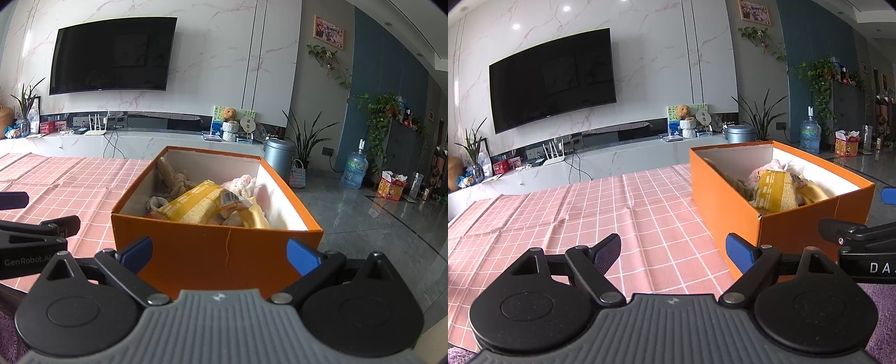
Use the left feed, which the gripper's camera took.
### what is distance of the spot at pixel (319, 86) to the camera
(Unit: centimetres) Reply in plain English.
Seen from the camera, the spot at pixel (319, 86) lies at a depth of 183.4 centimetres.

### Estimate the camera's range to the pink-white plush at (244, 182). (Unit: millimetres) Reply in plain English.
The z-distance from the camera to the pink-white plush at (244, 182) is 361 millimetres.

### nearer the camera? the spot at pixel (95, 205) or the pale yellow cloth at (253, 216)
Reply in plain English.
Comparing how far the spot at pixel (95, 205) and the pale yellow cloth at (253, 216) are from the camera, the nearer is the pale yellow cloth at (253, 216).

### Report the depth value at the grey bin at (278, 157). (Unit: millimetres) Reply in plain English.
From the viewpoint of this photo, the grey bin at (278, 157) is 1563 millimetres away.

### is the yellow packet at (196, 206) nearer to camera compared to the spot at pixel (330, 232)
yes

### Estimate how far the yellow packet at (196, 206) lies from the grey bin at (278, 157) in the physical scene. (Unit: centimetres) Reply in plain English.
The actual distance between the grey bin at (278, 157) and the yellow packet at (196, 206) is close to 142.7 centimetres.

